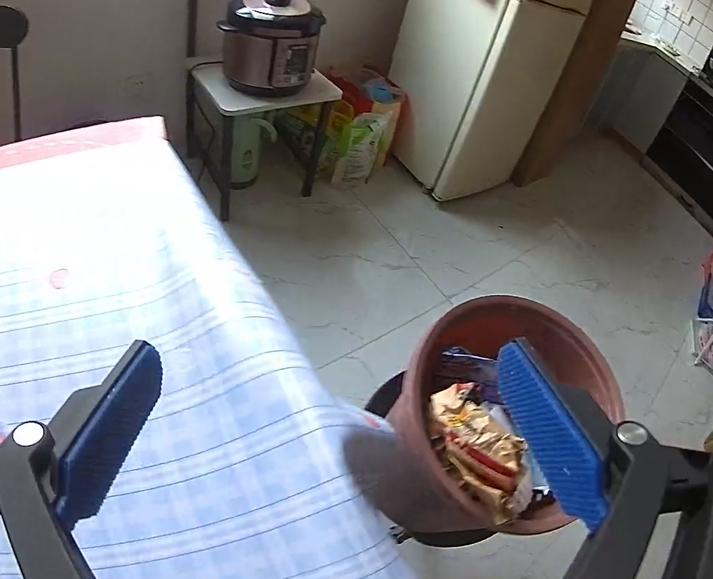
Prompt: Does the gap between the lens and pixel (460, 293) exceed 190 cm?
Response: No

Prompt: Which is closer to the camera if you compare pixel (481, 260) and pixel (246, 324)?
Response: Pixel (246, 324)

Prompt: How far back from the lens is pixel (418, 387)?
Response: 37 cm

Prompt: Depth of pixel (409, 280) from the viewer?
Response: 140 cm

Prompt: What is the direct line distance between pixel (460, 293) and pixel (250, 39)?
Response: 101 cm

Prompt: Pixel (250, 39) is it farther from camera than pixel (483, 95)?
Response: No

